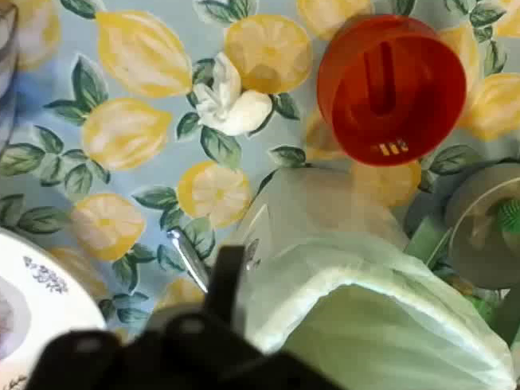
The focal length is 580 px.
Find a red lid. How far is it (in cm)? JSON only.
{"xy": [391, 87], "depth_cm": 54.6}
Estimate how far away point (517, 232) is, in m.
0.65
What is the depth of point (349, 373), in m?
0.54
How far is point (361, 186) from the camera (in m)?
0.59
